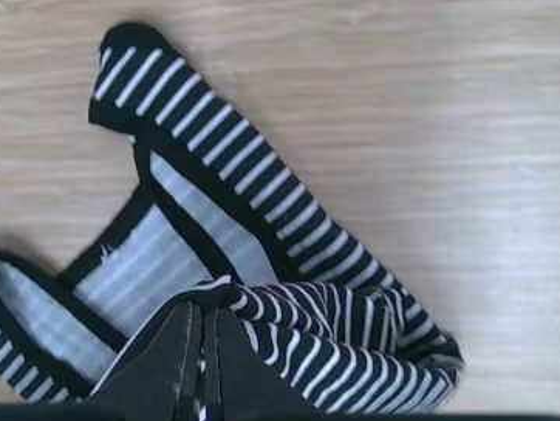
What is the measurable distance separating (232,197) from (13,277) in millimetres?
122

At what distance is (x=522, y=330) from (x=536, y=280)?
0.080ft

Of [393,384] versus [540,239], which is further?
[540,239]

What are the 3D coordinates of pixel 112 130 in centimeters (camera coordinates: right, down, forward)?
(-7.9, -3.8, 28.1)

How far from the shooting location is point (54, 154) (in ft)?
0.938

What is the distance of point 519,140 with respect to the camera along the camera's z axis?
0.880 ft

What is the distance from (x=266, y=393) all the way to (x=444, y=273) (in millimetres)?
211

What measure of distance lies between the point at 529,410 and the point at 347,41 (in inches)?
7.54

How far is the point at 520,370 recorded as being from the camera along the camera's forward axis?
290 mm

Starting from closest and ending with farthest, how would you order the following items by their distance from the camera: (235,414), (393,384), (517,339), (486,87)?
(235,414) < (393,384) < (486,87) < (517,339)

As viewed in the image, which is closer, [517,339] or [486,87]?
[486,87]

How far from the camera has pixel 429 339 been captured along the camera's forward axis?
28.2cm

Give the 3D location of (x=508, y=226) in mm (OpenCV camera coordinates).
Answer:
(99, 8, 277)

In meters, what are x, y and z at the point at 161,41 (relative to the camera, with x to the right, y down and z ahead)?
(-0.053, -0.075, 0.268)

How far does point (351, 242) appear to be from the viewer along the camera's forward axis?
278mm

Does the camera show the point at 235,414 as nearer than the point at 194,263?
Yes

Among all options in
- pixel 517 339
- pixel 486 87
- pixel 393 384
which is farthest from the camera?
pixel 517 339

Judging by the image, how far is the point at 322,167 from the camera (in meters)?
0.278

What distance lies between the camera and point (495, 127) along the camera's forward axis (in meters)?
0.268

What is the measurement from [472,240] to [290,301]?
10.0 centimetres

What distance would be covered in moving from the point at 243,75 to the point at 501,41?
0.351ft

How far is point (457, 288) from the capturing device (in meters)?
0.285

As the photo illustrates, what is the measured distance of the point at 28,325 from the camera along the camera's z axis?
0.984ft
